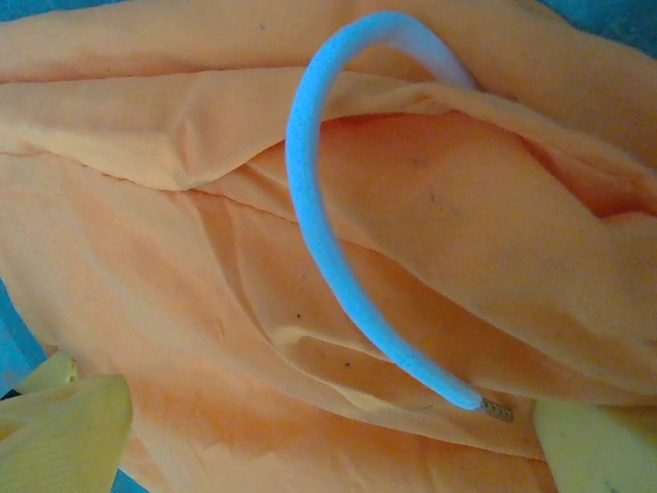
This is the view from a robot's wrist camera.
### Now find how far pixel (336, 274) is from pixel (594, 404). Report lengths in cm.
5.5

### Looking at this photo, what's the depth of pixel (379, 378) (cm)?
10.1

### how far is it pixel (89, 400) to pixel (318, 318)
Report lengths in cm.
5.1

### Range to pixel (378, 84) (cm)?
8.0

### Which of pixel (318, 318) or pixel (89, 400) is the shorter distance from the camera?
pixel (89, 400)

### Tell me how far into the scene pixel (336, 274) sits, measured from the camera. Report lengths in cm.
7.3

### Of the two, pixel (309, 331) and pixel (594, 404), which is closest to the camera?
pixel (594, 404)

